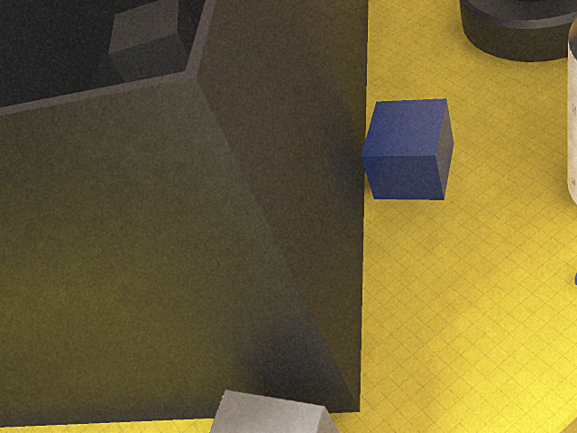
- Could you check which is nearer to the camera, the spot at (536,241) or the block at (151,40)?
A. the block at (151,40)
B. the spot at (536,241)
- B
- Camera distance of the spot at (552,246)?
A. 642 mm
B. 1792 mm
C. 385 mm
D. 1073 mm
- C
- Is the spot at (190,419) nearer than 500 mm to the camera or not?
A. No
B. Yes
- B
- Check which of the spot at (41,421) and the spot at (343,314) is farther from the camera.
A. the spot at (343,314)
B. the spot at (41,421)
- B
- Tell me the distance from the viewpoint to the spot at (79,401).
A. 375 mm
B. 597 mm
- A
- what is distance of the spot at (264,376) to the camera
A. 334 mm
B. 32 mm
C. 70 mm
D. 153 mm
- A
